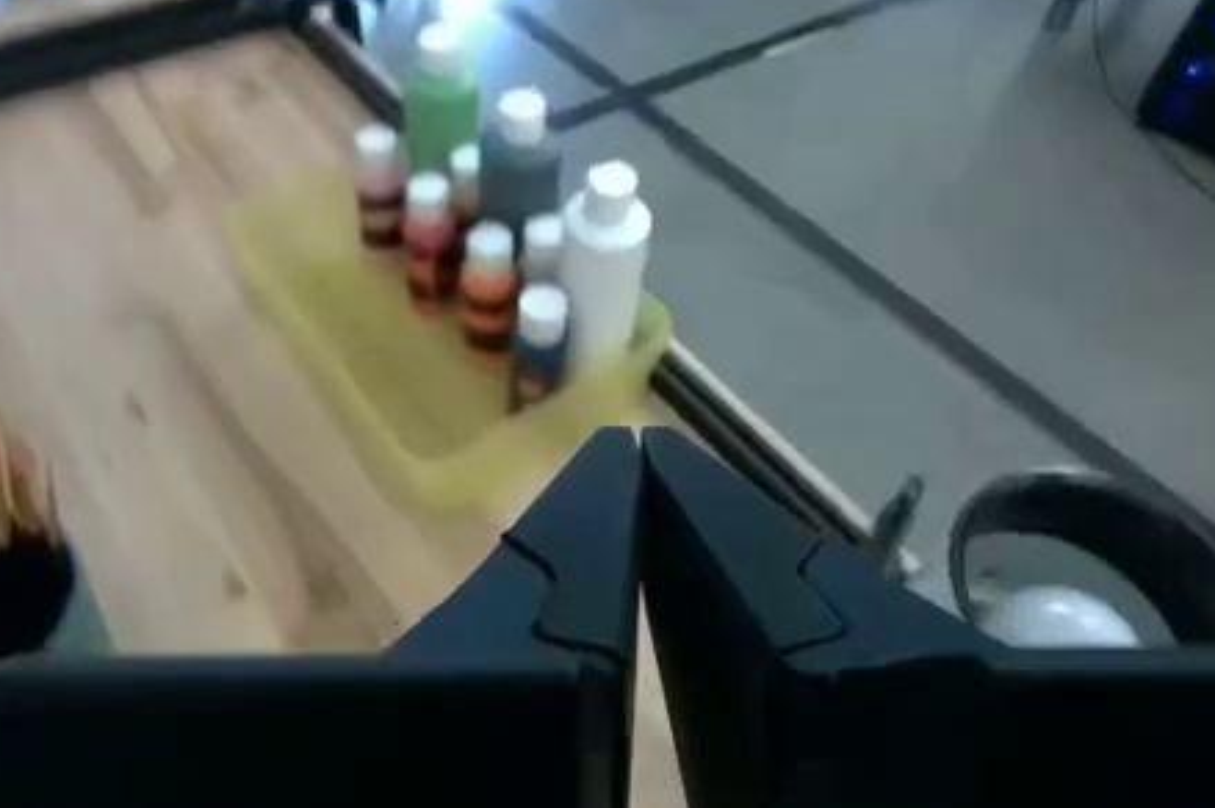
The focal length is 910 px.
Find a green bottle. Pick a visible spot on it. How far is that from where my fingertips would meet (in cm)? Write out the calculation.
Where the fingertips would meet: pixel (659, 470), depth ≈ 10.9 cm
Green bottle: pixel (444, 87), depth ≈ 56.9 cm
Forward = object depth - fingertip depth = 56.9 - 10.9 = 46.0 cm
Right of the fingertips ≈ -9.1 cm
Down from the fingertips ≈ -16.3 cm
Total distance = √(forward² + right² + down²) = √(46.0² + (-9.1)² + (-16.3)²) = 49.6 cm
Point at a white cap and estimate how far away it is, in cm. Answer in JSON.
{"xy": [541, 308], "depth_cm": 49.9}
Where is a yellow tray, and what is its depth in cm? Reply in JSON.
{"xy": [413, 391], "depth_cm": 57.8}
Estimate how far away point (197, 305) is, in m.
0.614
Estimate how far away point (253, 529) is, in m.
0.503
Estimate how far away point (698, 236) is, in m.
1.986
